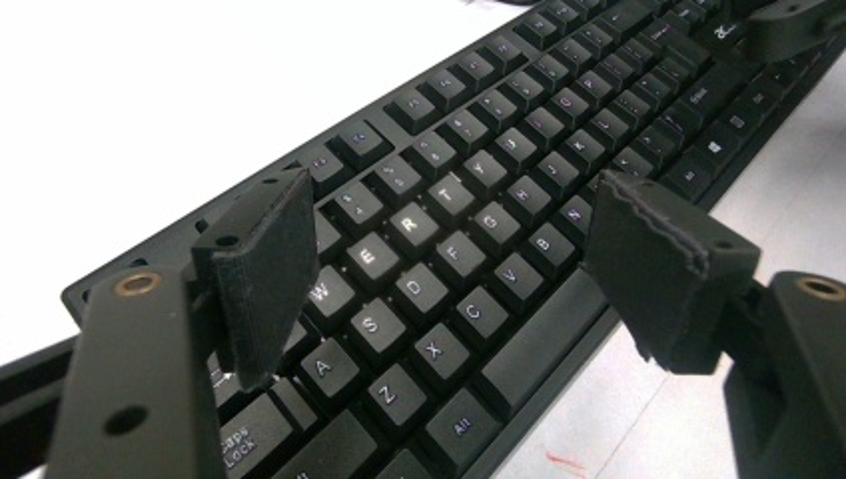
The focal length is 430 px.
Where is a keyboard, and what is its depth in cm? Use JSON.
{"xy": [453, 324], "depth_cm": 14.2}
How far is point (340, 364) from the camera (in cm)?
12.8
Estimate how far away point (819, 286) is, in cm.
6.9
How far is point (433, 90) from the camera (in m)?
0.183
